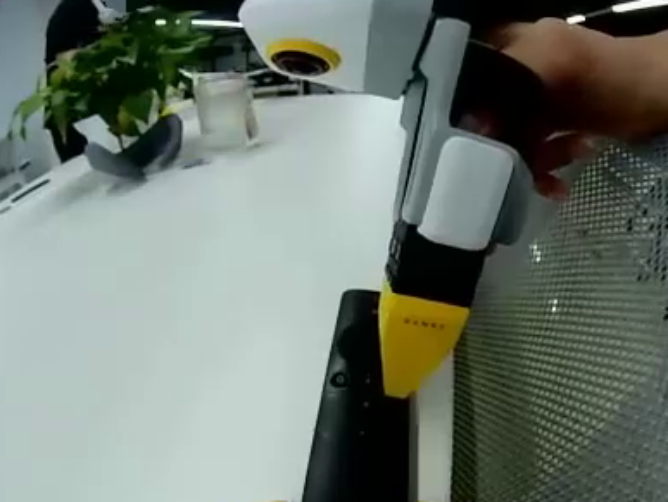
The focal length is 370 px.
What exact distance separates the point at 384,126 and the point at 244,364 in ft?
2.078

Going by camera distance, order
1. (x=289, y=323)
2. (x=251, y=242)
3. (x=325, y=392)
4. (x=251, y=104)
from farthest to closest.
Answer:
(x=251, y=104), (x=251, y=242), (x=289, y=323), (x=325, y=392)

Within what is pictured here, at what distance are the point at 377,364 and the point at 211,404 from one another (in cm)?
8.1

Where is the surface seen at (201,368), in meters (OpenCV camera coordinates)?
(-0.071, 0.059, 0.177)

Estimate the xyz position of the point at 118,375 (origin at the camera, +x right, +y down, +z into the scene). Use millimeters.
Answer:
(-124, 64, 173)

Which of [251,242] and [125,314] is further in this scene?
[251,242]

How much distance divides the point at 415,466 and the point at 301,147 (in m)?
0.521

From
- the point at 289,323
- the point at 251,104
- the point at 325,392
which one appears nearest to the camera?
the point at 325,392

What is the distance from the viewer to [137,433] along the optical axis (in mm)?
140

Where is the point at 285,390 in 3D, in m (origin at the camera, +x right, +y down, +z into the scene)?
(-0.024, 0.065, 0.162)

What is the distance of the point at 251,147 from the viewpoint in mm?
601

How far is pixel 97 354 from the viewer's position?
189 millimetres

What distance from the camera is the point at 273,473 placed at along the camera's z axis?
4.89 inches

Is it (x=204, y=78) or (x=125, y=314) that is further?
(x=204, y=78)

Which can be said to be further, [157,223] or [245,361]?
[157,223]

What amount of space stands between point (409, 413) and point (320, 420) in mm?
42

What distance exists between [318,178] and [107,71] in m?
0.411

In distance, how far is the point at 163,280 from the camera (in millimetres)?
256

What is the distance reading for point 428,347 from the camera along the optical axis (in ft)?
0.393

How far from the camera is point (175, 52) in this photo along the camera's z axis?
1.681ft

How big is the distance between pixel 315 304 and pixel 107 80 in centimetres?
54.7

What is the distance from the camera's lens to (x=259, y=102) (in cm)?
127.6

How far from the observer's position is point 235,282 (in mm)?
246
